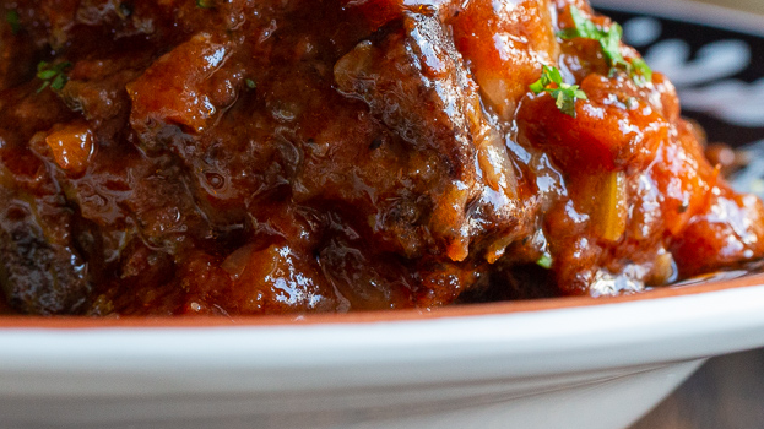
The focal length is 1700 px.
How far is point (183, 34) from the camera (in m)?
0.214
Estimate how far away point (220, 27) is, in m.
0.212
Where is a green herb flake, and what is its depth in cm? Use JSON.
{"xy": [607, 45], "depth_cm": 22.4}
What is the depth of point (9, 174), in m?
0.215
